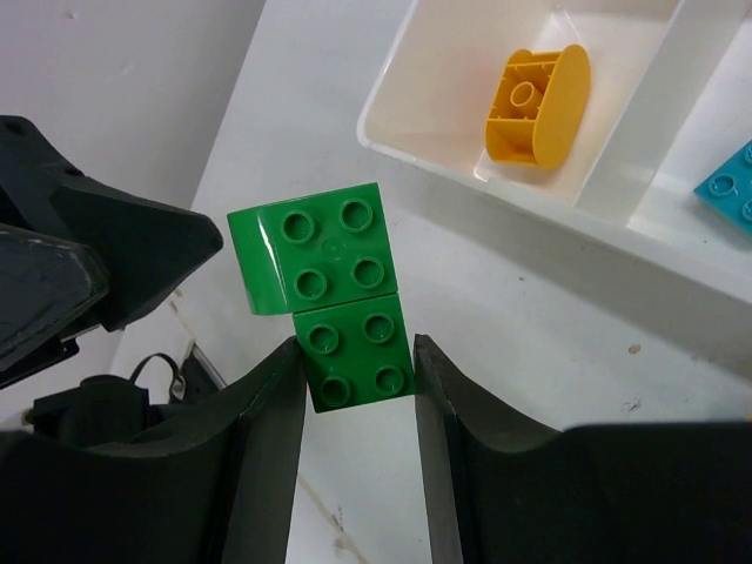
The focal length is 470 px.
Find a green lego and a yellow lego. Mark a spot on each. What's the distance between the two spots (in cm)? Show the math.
Green lego: at (358, 364), depth ≈ 13.4 cm
Yellow lego: at (544, 88), depth ≈ 23.9 cm
Offset across the image ≈ 15.5 cm
Depth offset = 23.9 - 13.4 = 10.5 cm
Distance = sqrt(offset across the image^2 + depth offset^2) = sqrt(15.5^2 + 10.5^2) = 18.7 cm
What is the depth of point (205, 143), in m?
0.648
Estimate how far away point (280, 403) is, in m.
0.101
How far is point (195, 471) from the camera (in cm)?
5.6
